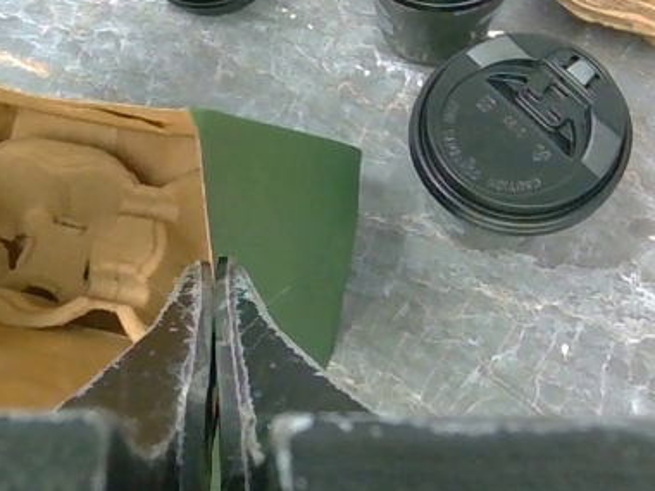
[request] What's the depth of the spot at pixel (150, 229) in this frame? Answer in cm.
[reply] About 36cm.
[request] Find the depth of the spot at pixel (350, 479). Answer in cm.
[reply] Estimated at 3cm.
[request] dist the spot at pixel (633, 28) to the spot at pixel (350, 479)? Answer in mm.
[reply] I'd say 406mm.
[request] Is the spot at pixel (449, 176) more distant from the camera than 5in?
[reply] yes
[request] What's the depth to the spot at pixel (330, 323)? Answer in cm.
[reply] Somewhere near 38cm.
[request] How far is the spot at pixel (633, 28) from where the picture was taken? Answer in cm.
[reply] 39cm or so.
